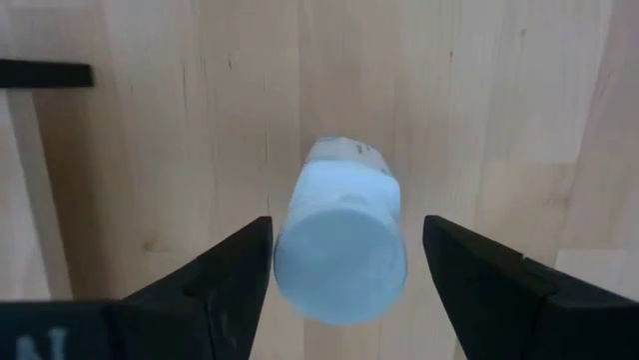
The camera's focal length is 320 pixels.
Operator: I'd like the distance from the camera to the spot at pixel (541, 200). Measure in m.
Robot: 0.169m.
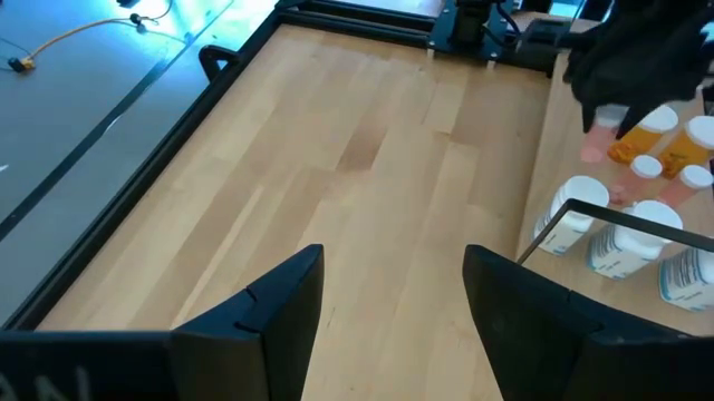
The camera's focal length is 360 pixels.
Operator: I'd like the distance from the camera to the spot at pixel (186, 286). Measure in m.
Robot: 0.431m.
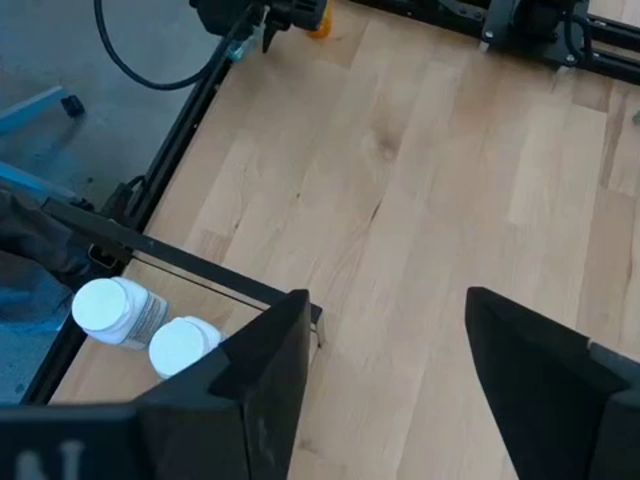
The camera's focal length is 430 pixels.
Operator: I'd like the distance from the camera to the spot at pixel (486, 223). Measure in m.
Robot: 0.482m.
